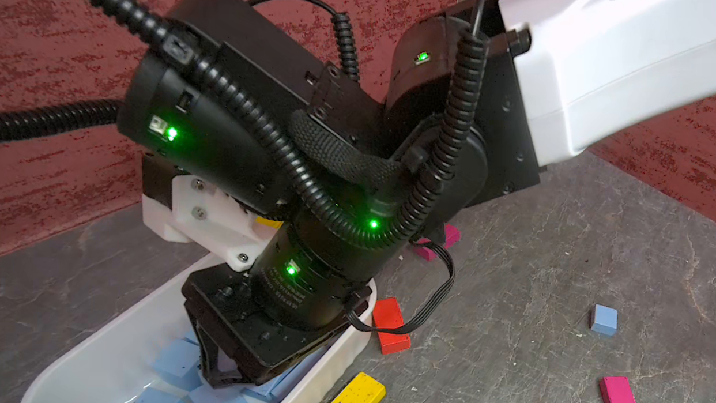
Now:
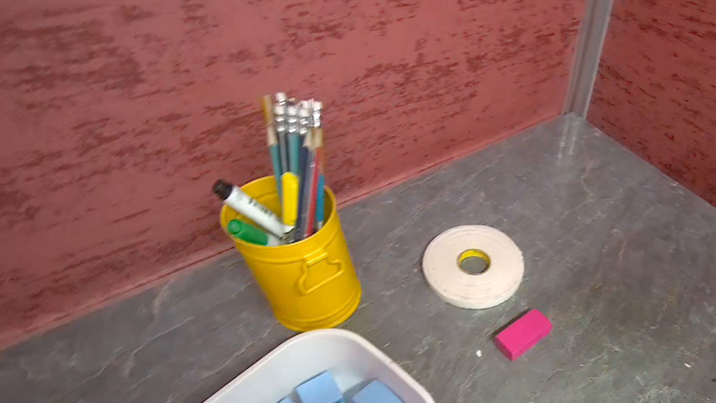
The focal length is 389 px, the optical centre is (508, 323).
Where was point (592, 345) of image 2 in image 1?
[493, 245]
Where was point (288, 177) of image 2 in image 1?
hidden
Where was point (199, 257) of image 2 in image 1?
[116, 205]
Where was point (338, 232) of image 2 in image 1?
hidden
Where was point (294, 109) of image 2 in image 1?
hidden
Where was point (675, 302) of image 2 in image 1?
[556, 213]
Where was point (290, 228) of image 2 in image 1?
hidden
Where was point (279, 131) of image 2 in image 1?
hidden
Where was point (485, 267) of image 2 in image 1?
hidden
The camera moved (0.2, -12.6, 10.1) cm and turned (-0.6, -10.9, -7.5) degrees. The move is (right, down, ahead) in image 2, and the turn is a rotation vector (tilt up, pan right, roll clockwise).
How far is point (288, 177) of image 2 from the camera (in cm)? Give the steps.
Match in image 1: hidden, so can't triangulate
Estimated depth ~ 32.4 cm
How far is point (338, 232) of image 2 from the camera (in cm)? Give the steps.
Match in image 1: hidden, so can't triangulate
Estimated depth ~ 36.6 cm
